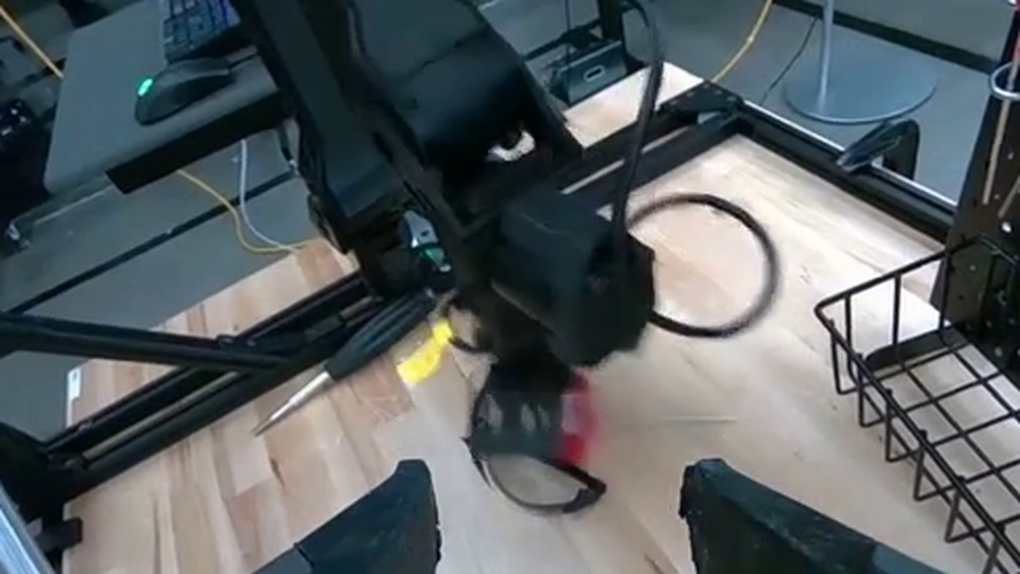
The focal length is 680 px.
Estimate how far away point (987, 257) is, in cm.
37.8
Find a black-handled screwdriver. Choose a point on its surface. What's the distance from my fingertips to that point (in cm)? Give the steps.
Where the fingertips would meet: pixel (565, 486), depth ~ 10.9 cm
Black-handled screwdriver: pixel (393, 324), depth ~ 59.8 cm
Forward = object depth - fingertip depth = 59.8 - 10.9 = 48.9 cm
Right of the fingertips ~ -10.6 cm
Down from the fingertips ~ -6.0 cm
Distance = sqrt(forward**2 + right**2 + down**2) = sqrt(48.9**2 + (-10.6)**2 + (-6.0)**2) = 50.4 cm
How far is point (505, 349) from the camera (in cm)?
41.1
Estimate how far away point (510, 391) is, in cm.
41.4
